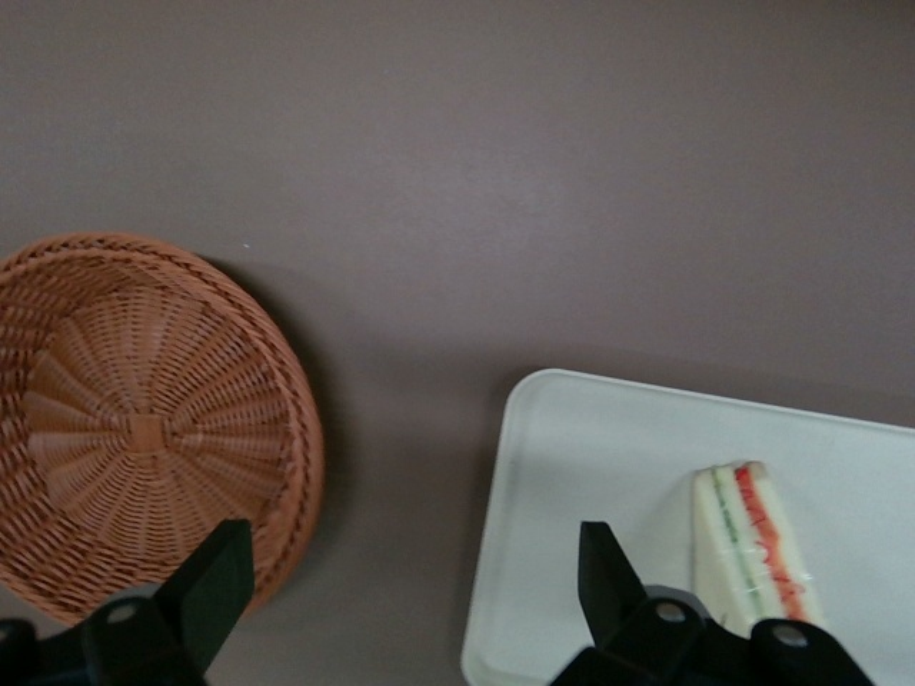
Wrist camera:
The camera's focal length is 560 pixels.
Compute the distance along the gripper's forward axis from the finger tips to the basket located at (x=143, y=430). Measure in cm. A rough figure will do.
~25 cm
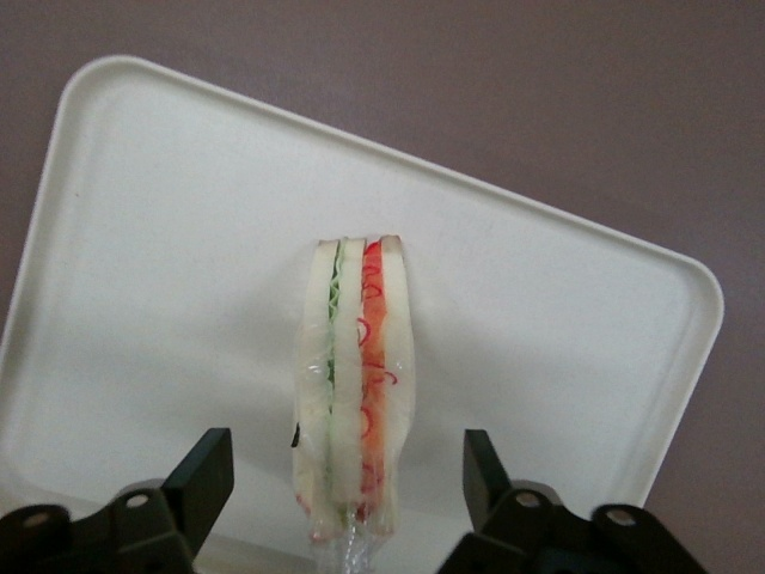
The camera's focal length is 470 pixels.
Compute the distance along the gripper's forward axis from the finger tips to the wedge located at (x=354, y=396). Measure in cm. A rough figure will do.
~3 cm
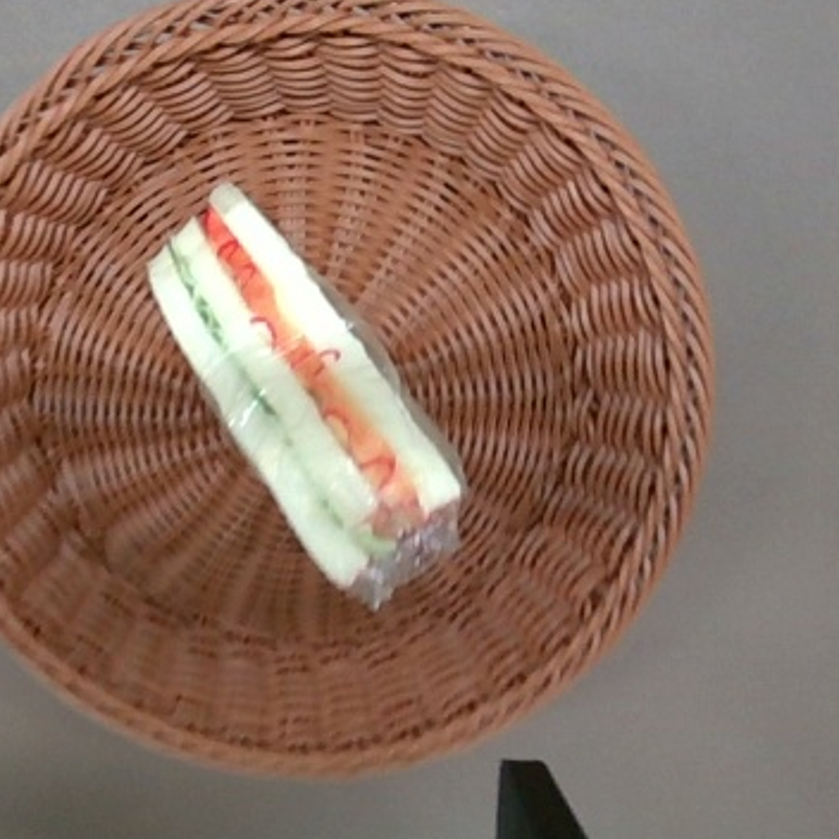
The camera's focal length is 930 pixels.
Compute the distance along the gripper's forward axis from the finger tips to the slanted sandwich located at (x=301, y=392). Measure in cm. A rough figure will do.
~14 cm
